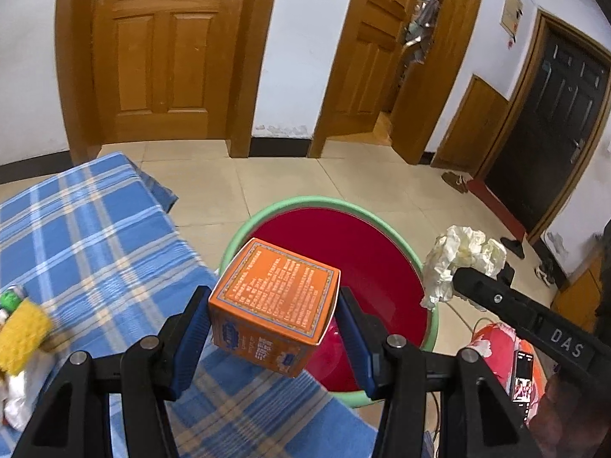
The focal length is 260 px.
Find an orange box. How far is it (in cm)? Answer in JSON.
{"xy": [273, 300], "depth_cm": 10.0}
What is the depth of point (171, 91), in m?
1.18
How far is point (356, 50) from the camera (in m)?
1.33
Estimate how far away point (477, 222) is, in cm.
143.1
